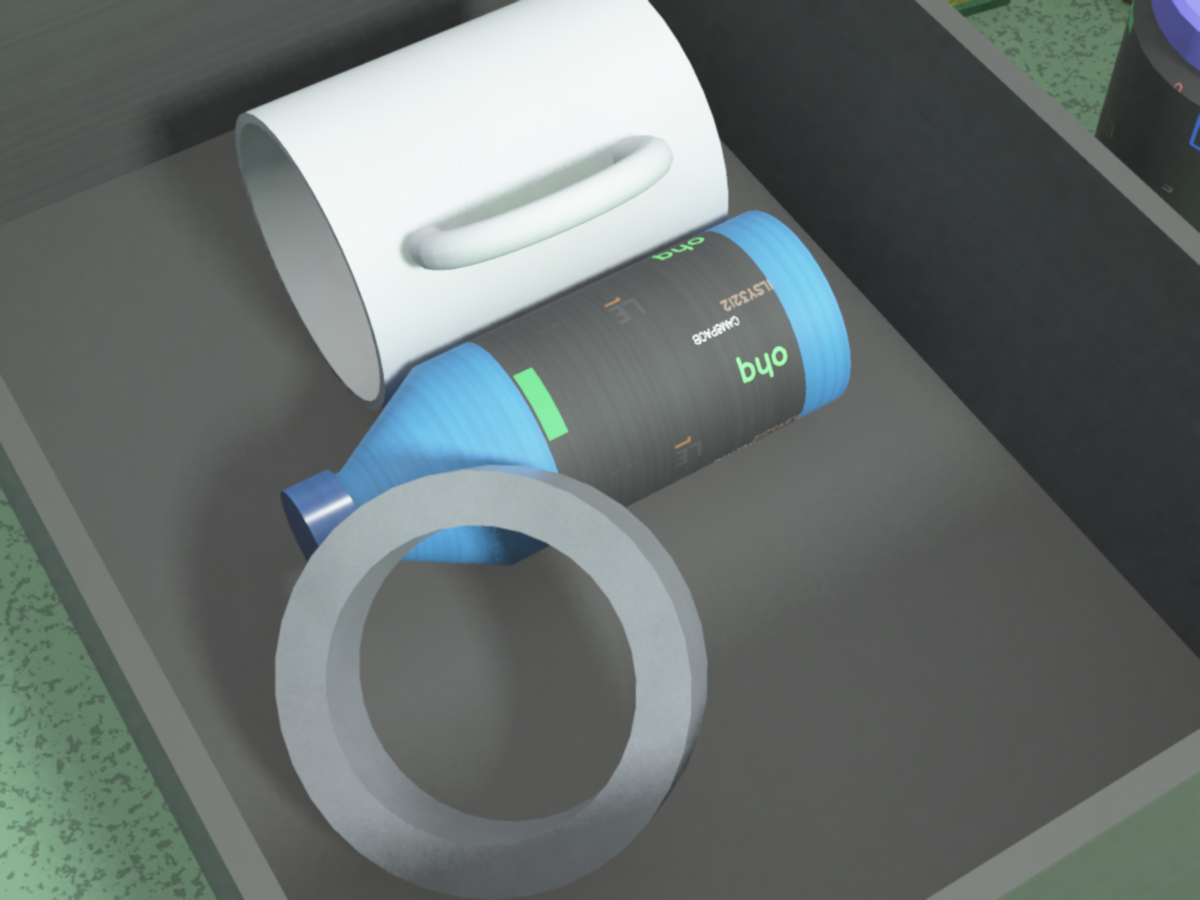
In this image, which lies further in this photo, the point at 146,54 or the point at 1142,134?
the point at 146,54

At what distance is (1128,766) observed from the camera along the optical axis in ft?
1.603

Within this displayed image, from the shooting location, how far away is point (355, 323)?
1.875ft

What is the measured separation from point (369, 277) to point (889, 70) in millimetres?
152

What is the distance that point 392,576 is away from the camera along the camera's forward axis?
20.61 inches

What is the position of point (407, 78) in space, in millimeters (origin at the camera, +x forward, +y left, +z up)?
(510, 52, 100)

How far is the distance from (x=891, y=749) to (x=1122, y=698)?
2.53 inches

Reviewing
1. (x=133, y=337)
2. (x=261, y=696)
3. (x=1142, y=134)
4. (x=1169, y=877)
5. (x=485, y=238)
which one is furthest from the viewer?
(x=133, y=337)

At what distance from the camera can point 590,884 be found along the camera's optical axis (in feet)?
1.541

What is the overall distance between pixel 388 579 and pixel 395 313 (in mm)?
76

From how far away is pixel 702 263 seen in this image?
0.512m

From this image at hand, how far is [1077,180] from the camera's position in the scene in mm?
461

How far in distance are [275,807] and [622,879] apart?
0.091 metres

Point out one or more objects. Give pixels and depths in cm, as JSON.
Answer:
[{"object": "bottle", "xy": [607, 386], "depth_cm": 49.2}]

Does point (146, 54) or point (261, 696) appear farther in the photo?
point (146, 54)

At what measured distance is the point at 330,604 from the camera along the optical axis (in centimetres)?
45.2

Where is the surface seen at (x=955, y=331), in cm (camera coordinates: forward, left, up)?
(54.4, -10.2, 3.4)

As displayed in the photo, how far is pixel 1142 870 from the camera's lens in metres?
0.395
